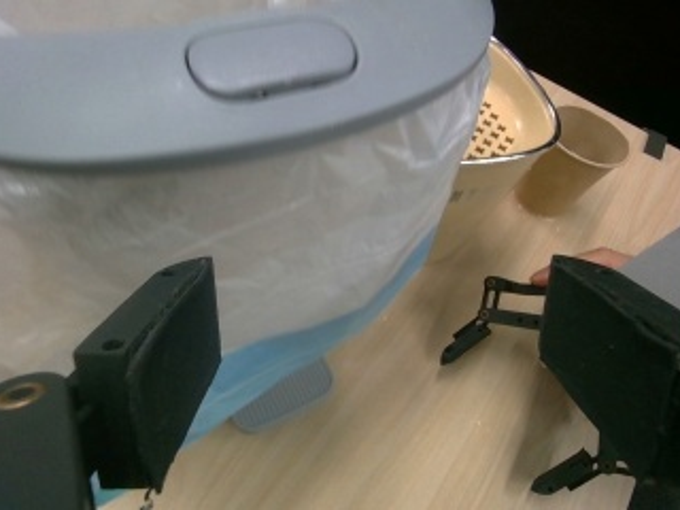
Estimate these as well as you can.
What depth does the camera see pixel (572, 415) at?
335 mm
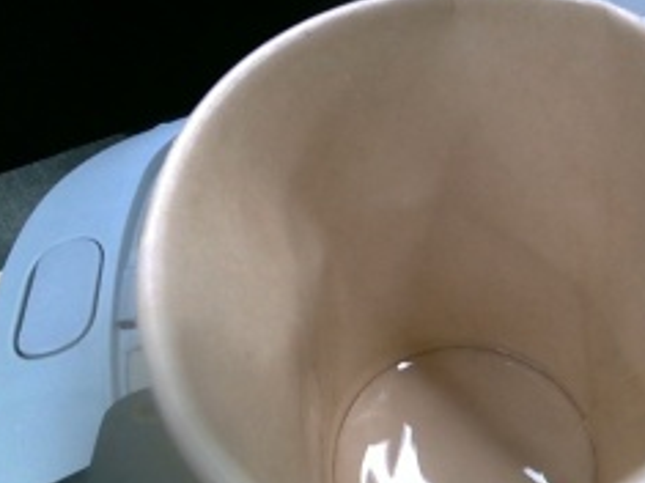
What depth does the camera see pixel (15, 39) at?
1350 mm
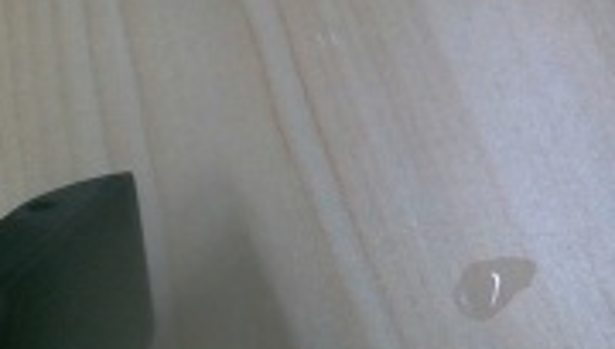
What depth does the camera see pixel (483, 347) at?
94 mm
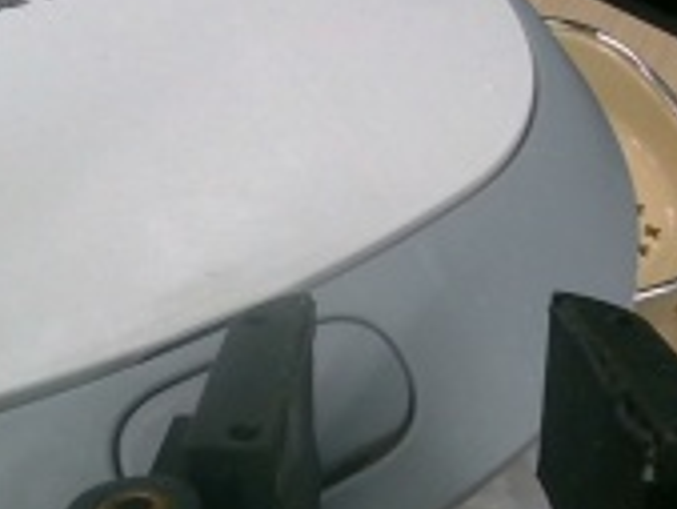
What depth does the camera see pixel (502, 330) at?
132 mm
